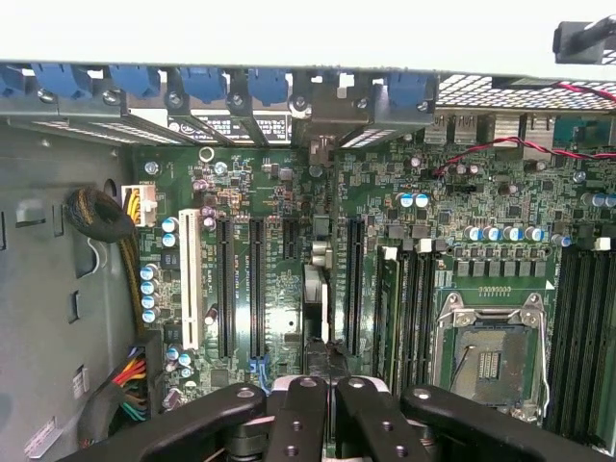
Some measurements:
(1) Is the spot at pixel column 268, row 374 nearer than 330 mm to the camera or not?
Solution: yes
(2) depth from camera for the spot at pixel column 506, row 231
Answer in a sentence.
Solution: The photo places the spot at pixel column 506, row 231 at a depth of 241 mm.
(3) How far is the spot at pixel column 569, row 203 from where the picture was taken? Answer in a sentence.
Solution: The scene depth at the spot at pixel column 569, row 203 is 245 mm.
